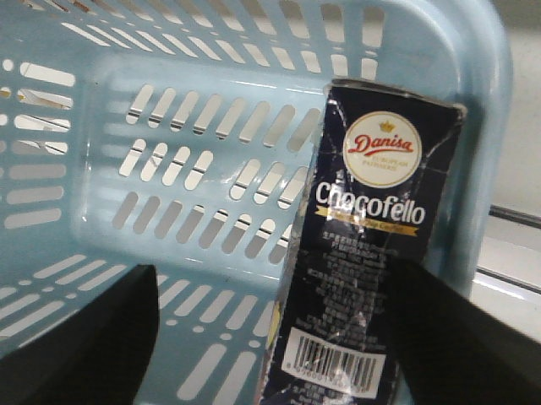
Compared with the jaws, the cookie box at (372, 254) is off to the right.
